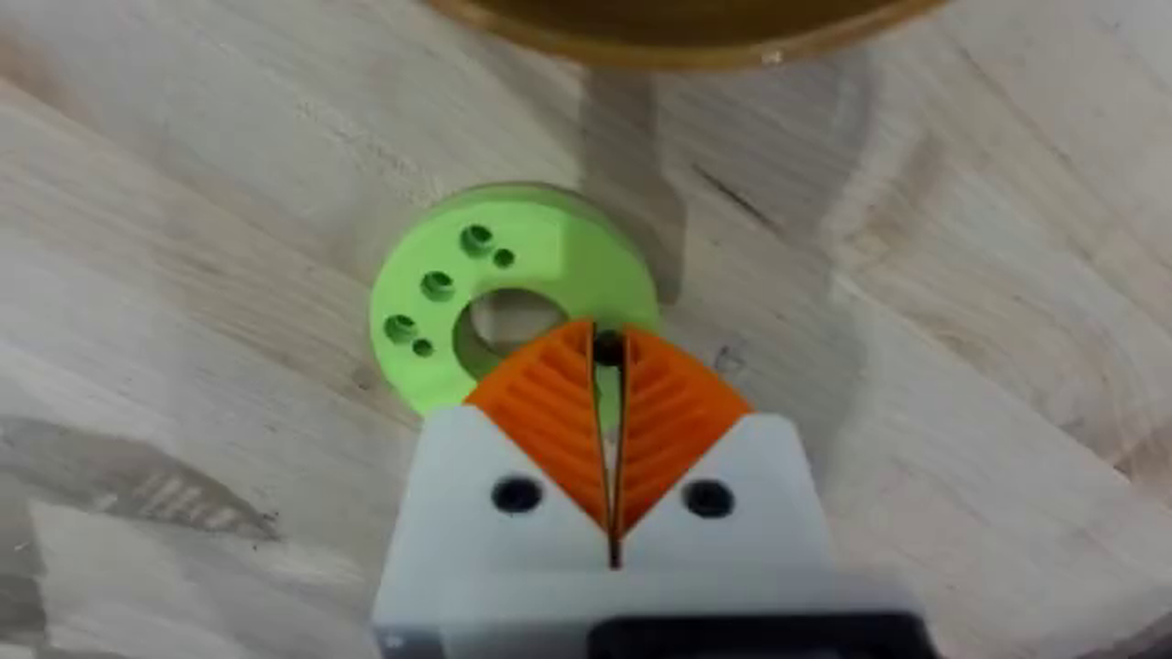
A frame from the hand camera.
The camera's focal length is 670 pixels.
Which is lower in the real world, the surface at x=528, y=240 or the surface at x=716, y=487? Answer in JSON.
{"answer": "surface at x=528, y=240"}
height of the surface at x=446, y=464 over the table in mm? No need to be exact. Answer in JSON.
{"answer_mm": 105}
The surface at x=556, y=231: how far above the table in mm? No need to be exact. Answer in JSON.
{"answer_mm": 18}
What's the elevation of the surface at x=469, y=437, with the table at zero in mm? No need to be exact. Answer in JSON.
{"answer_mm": 98}
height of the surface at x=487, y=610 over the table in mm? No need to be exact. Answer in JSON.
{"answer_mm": 139}
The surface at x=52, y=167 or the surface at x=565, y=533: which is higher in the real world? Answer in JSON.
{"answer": "surface at x=565, y=533"}
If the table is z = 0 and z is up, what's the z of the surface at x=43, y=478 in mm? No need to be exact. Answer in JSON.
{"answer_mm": 0}
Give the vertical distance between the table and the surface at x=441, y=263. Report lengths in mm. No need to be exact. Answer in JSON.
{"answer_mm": 20}
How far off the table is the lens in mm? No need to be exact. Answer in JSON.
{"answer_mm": 192}
